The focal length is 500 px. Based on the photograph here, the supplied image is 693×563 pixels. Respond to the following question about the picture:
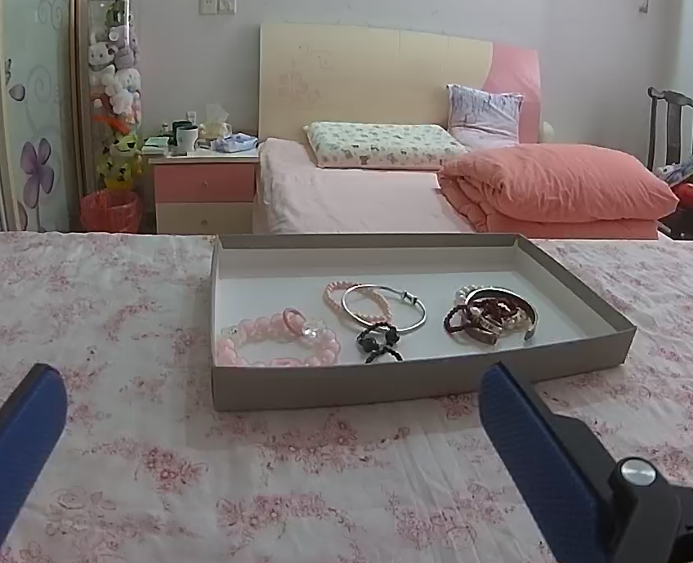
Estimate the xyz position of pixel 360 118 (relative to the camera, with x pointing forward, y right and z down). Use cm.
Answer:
(230.9, 7.9, -77.4)

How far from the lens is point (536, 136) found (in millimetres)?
2469

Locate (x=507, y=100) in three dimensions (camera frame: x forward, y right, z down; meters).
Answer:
(2.331, 0.834, -0.886)

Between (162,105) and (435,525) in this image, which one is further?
(162,105)

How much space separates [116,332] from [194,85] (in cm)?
209.6

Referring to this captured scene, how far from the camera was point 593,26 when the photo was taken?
2414 millimetres

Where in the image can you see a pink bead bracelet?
[277,339]

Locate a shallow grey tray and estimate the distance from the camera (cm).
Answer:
(408, 384), 31.6 cm

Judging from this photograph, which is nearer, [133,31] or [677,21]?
[133,31]

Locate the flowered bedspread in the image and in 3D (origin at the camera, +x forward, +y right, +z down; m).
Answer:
[195, 515], at (0.225, -0.071, 0.119)

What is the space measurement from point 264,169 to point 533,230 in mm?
1099

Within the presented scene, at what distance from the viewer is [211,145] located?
2067mm

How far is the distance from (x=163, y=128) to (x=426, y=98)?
1290mm

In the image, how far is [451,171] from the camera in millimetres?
1711

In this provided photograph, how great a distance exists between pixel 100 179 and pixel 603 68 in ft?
9.339

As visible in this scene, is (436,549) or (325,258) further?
(325,258)

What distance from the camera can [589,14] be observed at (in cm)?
237.6

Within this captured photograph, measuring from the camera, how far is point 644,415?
316mm

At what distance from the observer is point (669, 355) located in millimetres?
387

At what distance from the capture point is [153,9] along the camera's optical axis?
1.938m

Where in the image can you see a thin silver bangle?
(387,306)
